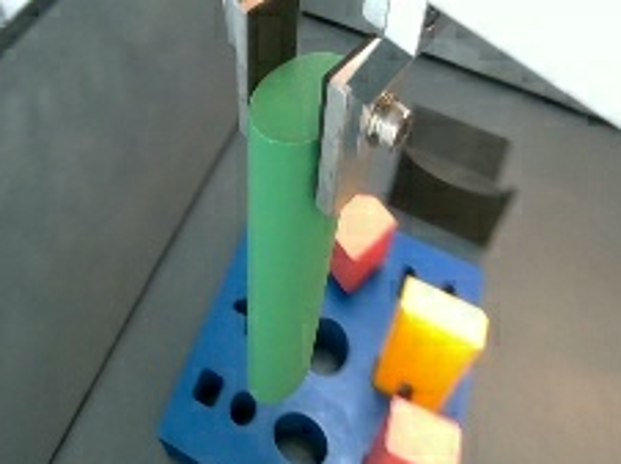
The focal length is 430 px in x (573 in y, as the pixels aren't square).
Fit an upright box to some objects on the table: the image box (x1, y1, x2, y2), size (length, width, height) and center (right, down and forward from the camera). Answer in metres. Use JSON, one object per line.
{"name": "dark gray curved block", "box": [387, 107, 514, 244], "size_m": [0.117, 0.110, 0.063], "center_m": [0.166, -0.058, 0.520]}

